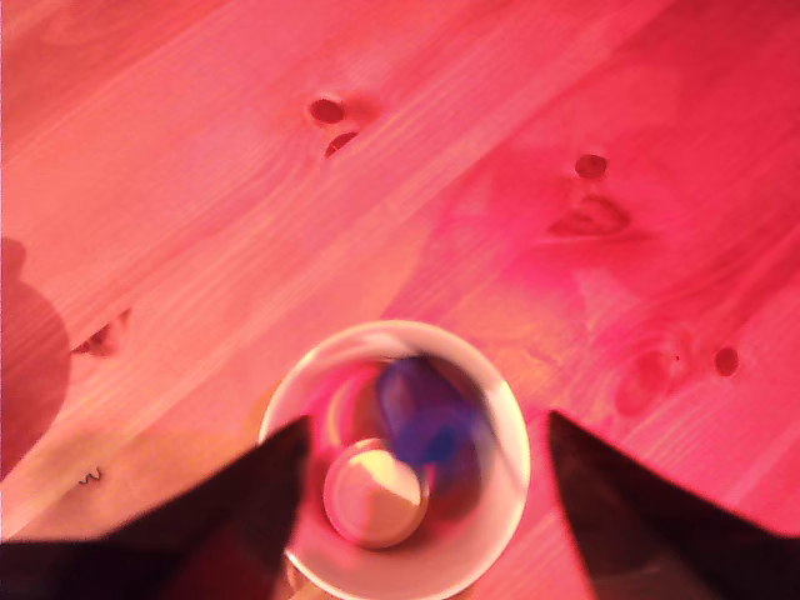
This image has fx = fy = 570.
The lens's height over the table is 25.5 cm.
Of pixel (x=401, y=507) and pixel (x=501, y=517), pixel (x=401, y=507) is lower.
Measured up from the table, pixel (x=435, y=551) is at 6.3 cm.
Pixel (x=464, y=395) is 6.4 cm above the table.
